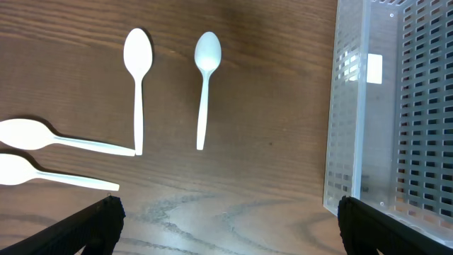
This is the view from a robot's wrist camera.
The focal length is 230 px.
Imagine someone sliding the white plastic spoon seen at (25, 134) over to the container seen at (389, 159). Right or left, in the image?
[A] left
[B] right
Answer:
[B]
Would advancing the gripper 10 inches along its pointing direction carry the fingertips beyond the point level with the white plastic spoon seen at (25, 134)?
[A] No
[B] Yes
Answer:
[B]
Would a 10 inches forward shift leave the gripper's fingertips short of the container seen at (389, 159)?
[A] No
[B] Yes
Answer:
[A]
